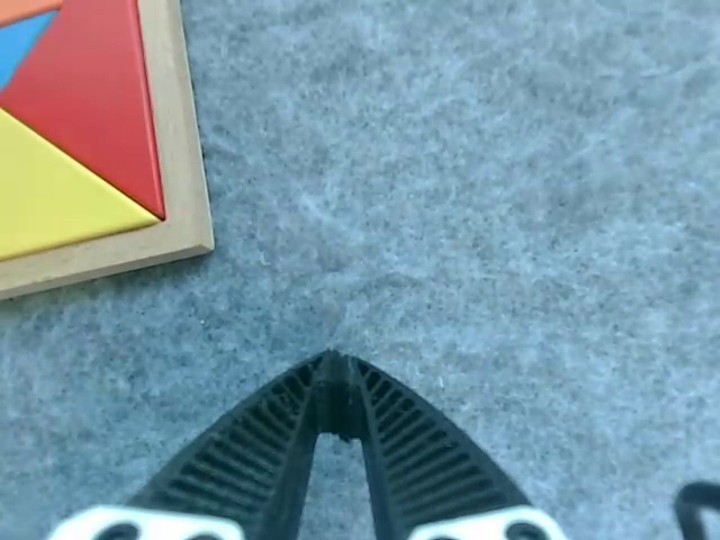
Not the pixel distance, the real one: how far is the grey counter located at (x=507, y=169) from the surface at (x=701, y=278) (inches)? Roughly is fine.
2 inches
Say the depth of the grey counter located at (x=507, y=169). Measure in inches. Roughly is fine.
5 inches
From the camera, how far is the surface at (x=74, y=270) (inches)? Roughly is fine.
6 inches
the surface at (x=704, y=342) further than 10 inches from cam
no
